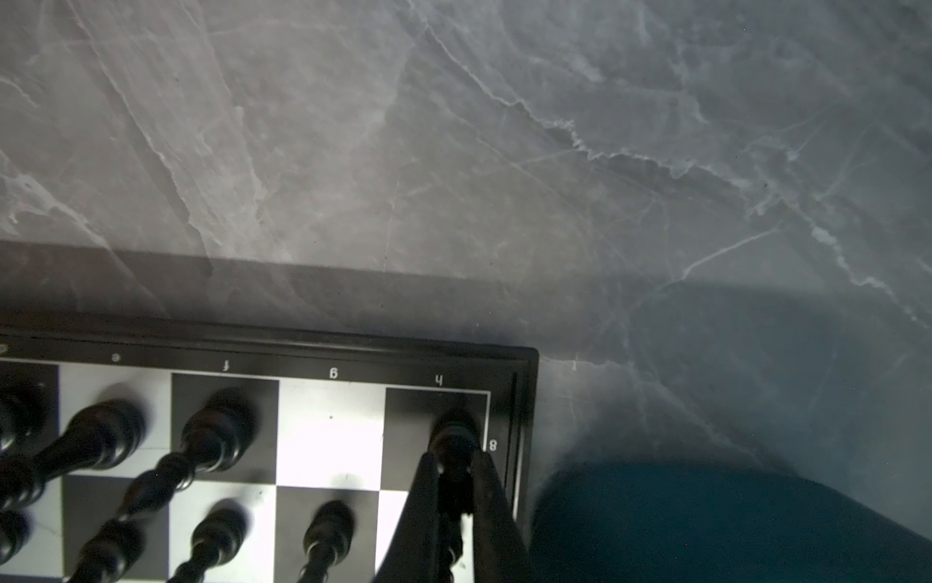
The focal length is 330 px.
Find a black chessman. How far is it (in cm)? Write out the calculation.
Pixel: (218, 535)
Edges: (191, 540), (230, 560)
Span in pixels = √((230 − 191)² + (560 − 540)²) = 44 px
True span ≈ 1.4 cm
Distance = focal length × true span ÷ span in pixels = 330 × 1.4 ÷ 44 = 10.5 cm
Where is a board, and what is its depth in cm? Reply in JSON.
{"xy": [347, 397], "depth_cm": 11.1}
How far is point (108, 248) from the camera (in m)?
0.124
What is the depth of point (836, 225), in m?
0.133
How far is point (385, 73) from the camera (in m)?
0.122
